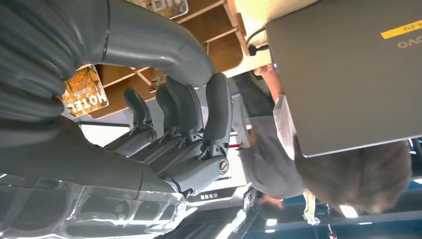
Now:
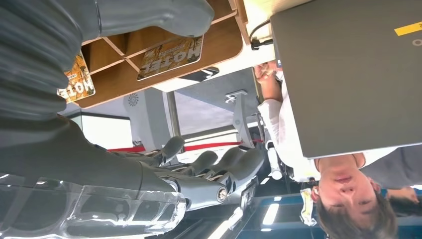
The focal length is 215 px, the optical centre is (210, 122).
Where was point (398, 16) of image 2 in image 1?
[384, 21]
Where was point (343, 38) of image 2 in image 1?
[335, 43]
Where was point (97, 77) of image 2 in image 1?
[110, 90]
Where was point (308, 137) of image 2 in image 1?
[307, 136]
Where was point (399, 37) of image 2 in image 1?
[386, 40]
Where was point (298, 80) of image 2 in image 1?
[294, 83]
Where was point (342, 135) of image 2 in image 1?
[338, 134]
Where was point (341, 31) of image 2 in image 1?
[332, 36]
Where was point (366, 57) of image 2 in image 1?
[356, 60]
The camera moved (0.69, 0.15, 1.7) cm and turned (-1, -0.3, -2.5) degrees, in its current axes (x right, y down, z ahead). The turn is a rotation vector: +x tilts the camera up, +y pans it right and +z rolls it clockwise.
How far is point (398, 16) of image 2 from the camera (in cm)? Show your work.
Match in image 1: (384, 21)
Lens distortion: small
With the camera's turn undone = (384, 21) rotated by (1, 0.3, 2.5) degrees = (392, 24)
Disparity in y = 24 − 16 = 8 px, too small to triangulate
Estimated depth ≈ 26.7 cm
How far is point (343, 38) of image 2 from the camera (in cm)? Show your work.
Match in image 1: (335, 43)
Lens distortion: small
With the camera's turn undone = (335, 43) rotated by (1, 0.3, 2.5) degrees = (341, 44)
Disparity in y = 44 − 38 = 6 px, too small to triangulate
Estimated depth ≈ 28.2 cm
